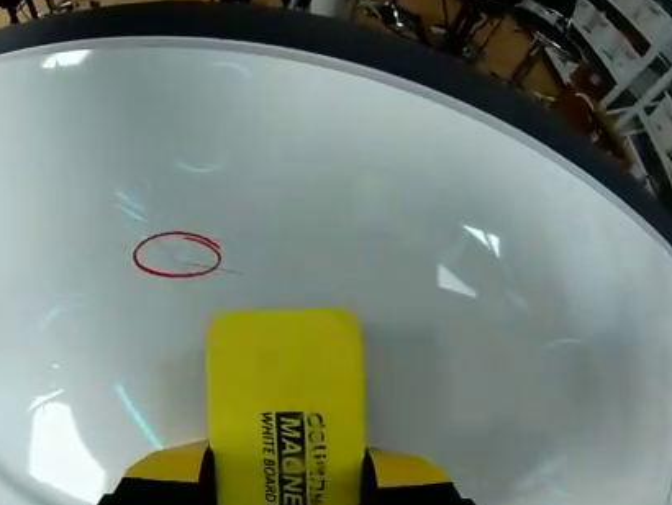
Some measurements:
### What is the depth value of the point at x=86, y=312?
11.3 cm, roughly.

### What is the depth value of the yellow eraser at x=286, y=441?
8.4 cm, roughly.

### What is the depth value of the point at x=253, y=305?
13.1 cm, roughly.

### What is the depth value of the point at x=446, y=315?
14.9 cm, roughly.

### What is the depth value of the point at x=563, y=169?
22.7 cm, roughly.

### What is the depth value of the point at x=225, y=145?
15.9 cm, roughly.

